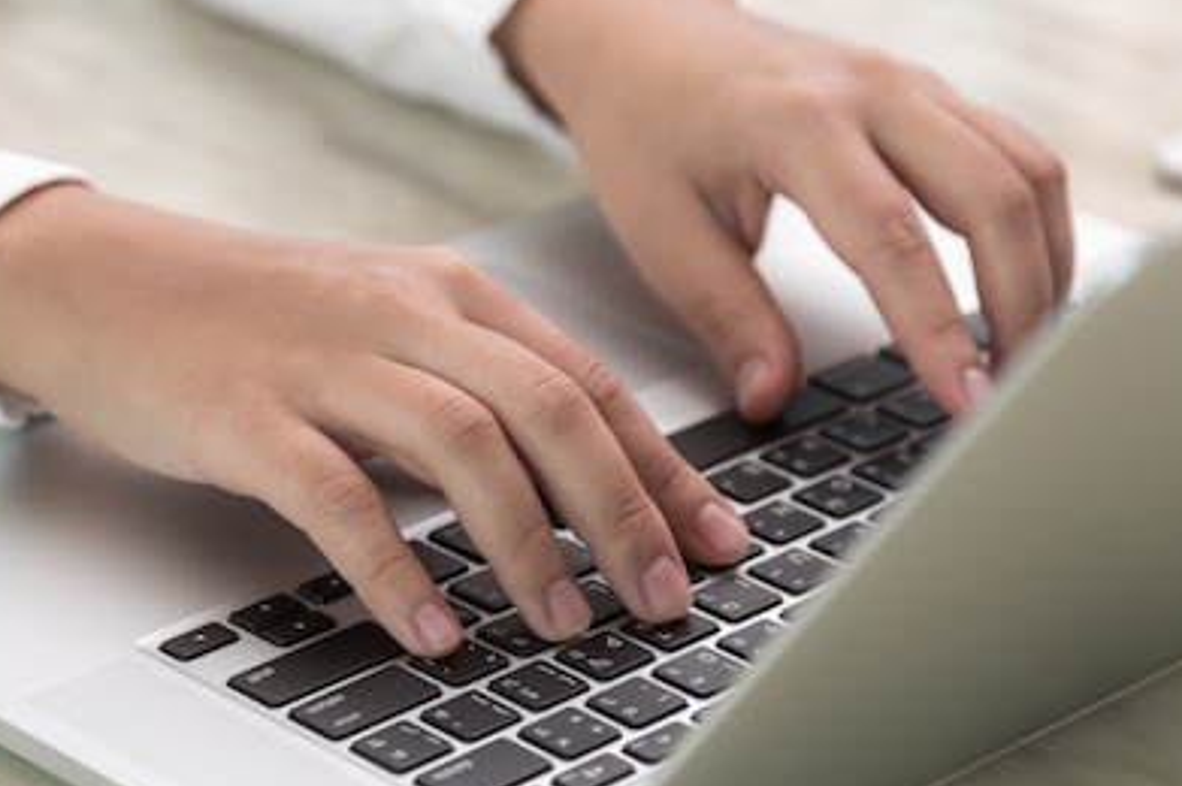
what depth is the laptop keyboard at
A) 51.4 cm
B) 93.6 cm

B

